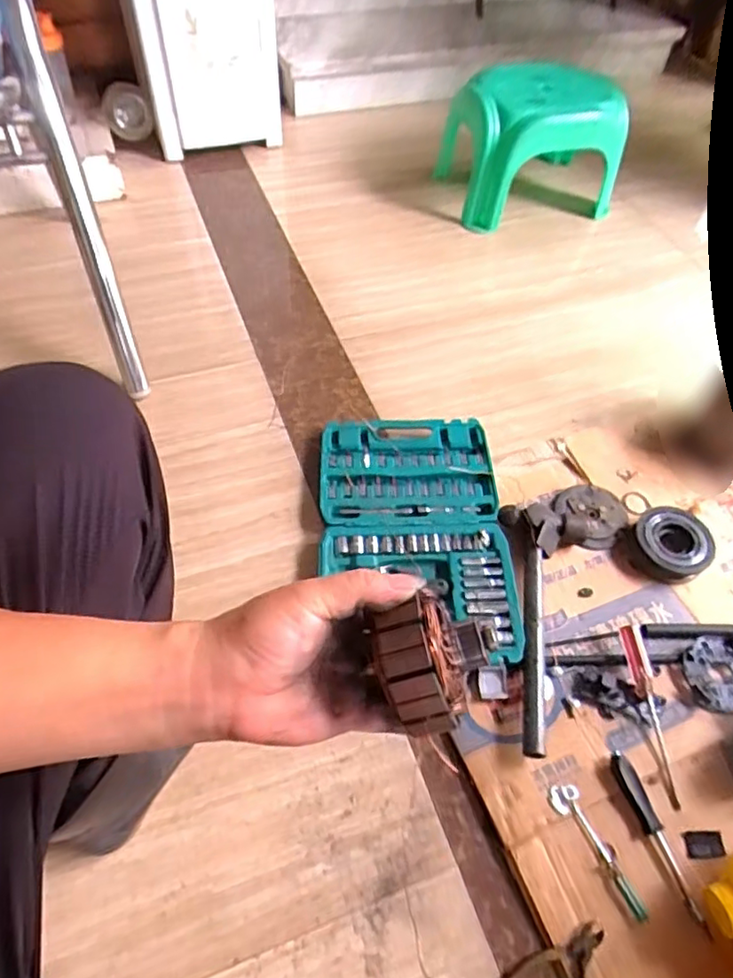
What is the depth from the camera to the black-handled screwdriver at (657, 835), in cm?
62.8
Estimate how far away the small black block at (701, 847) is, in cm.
63.3
